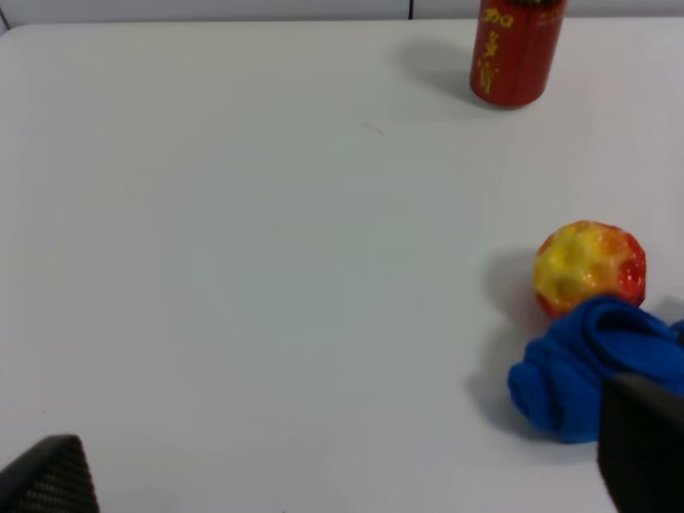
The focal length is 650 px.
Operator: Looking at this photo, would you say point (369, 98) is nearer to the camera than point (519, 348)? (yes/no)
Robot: No.
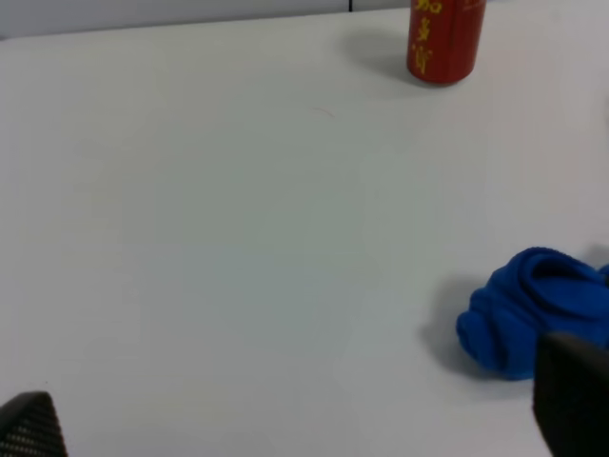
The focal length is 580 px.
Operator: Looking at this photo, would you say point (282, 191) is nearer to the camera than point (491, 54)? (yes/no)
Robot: Yes.
